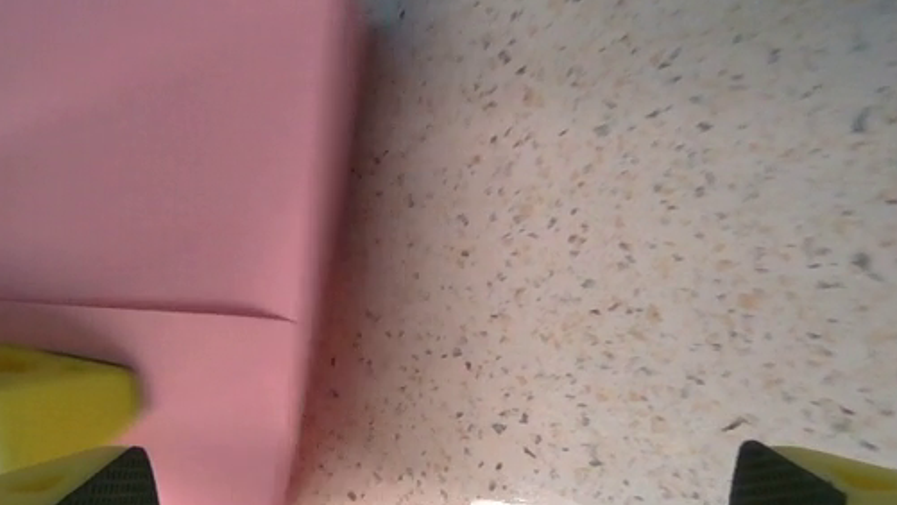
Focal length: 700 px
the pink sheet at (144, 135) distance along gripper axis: 4.2 in
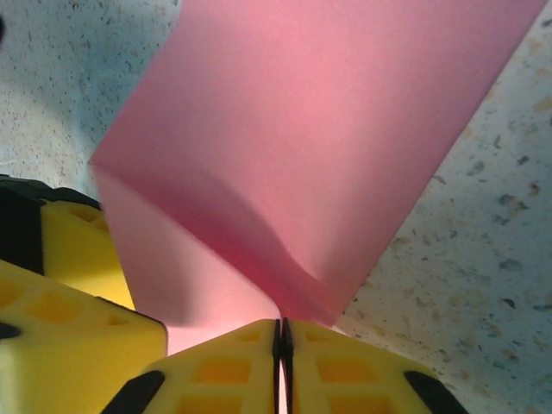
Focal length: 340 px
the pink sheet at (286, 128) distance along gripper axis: 1.0 in
